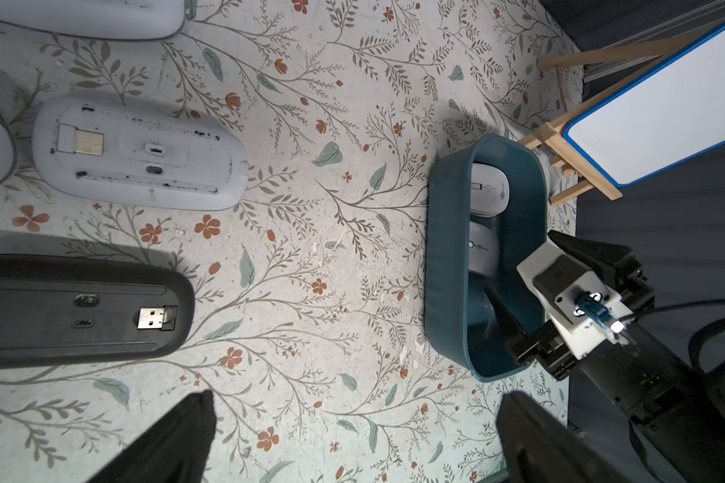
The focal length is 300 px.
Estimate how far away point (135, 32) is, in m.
0.185
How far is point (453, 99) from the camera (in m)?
0.384
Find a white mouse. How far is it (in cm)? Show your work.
Location: (488, 194)
Edges: (489, 216), (490, 166)
Apparent size = √((490 - 489)² + (216 - 166)²) = 50 px
True size ≈ 5.7 cm
Depth = focal length × true size / apparent size = 300 × 5.7 / 50 = 34.2 cm
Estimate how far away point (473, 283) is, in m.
0.390
